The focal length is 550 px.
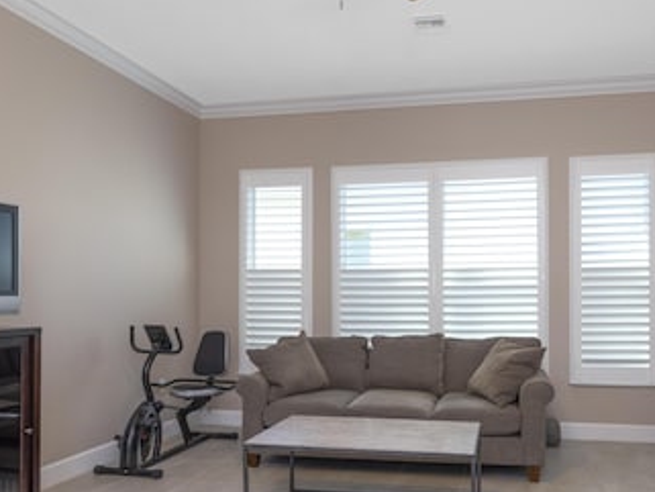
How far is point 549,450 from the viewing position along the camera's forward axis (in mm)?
4030

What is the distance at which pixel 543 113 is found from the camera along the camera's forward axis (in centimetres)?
462

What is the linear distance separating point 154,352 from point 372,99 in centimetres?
283

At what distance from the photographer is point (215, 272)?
213 inches

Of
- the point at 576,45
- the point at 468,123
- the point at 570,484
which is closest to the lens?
the point at 570,484

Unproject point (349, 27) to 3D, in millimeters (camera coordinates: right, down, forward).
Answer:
(186, -1444, 3853)

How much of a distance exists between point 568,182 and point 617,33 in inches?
48.8

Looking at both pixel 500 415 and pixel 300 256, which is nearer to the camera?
pixel 500 415

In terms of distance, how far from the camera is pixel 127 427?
3.92 metres

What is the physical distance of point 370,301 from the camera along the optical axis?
4.94m

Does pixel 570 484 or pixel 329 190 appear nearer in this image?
pixel 570 484

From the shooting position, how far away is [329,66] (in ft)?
14.7

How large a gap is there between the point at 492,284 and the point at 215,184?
2.79 metres

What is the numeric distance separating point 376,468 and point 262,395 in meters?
1.00

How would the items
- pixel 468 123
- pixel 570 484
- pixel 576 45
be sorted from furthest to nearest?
pixel 468 123, pixel 576 45, pixel 570 484

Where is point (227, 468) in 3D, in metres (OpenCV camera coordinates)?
(-0.70, 1.63, 3.97)

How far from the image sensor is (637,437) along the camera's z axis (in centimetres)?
412

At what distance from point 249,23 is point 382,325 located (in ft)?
8.50

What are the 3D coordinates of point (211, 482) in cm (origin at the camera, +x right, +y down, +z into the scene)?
(-76, 160, 367)

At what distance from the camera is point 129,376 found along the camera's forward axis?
446 centimetres

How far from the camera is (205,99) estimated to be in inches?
211

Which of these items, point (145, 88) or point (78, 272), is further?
point (145, 88)

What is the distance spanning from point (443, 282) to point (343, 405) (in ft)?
4.97
